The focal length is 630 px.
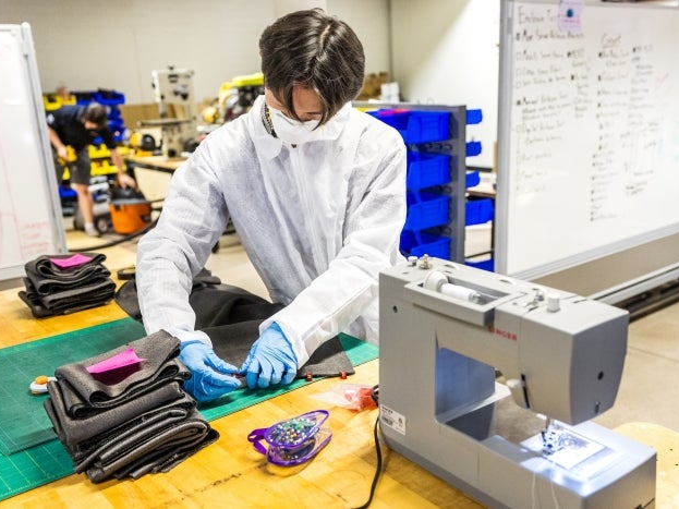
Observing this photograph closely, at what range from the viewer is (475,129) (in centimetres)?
796

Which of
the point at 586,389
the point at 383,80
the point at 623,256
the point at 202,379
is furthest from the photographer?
the point at 383,80

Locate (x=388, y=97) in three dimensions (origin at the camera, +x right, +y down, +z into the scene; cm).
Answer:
(62, -198, 794)

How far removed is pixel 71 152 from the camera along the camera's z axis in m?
5.88

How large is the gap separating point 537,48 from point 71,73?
5973 mm

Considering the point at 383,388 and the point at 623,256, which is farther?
the point at 623,256

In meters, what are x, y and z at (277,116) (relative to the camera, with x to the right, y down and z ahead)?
(-0.15, -0.33, 1.52)

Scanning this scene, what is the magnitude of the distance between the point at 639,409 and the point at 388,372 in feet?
6.86

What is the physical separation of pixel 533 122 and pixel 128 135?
18.0 ft

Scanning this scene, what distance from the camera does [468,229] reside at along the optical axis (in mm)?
5741

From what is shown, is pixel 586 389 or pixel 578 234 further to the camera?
pixel 578 234

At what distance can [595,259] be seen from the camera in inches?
138

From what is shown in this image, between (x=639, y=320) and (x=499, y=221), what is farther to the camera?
(x=639, y=320)

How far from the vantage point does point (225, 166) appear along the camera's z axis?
1650 millimetres

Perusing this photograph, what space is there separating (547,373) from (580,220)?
2743mm

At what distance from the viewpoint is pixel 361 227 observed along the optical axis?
1579 mm

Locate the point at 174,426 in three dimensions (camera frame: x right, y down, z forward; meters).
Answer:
(-0.28, 0.29, 1.07)

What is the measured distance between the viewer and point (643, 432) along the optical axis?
3.73 feet

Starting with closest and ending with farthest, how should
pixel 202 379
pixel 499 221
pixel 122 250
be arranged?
1. pixel 202 379
2. pixel 499 221
3. pixel 122 250

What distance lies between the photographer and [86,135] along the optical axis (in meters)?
5.92

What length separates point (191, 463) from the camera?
3.51ft

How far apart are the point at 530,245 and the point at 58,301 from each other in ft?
7.31

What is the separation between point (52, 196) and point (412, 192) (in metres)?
1.74
